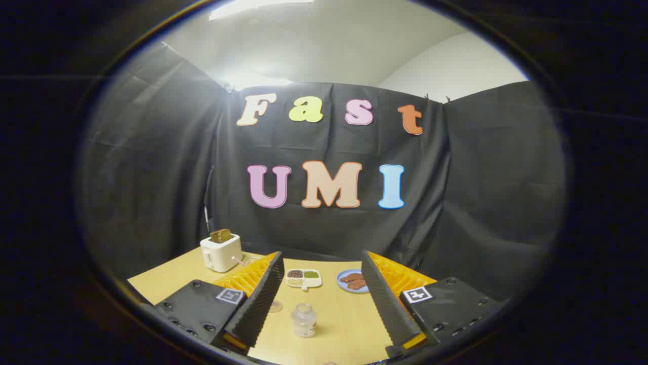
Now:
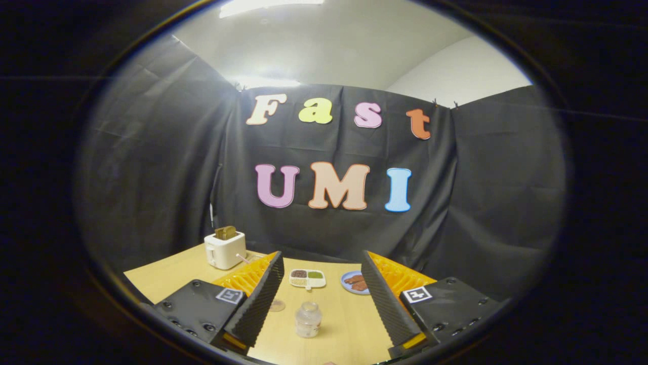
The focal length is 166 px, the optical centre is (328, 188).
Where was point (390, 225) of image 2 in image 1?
[384, 222]
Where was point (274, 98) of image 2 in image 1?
[264, 98]
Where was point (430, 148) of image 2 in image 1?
[423, 144]
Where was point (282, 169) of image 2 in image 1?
[274, 169]
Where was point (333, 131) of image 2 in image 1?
[324, 129]
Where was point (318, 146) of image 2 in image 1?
[310, 145]
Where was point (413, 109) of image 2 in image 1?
[404, 105]
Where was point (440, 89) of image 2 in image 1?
[432, 84]
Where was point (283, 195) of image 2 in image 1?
[276, 196]
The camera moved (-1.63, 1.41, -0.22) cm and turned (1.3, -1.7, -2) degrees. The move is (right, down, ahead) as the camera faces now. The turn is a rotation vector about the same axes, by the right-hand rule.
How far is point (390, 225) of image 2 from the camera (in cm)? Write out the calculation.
Same point in image 1: (384, 222)
Lens distortion: too large to triangulate
Depth by eye ≈ 93.0 cm
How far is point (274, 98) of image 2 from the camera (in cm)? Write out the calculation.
Same point in image 1: (264, 98)
Lens distortion: too large to triangulate
Depth by eye ≈ 112.2 cm
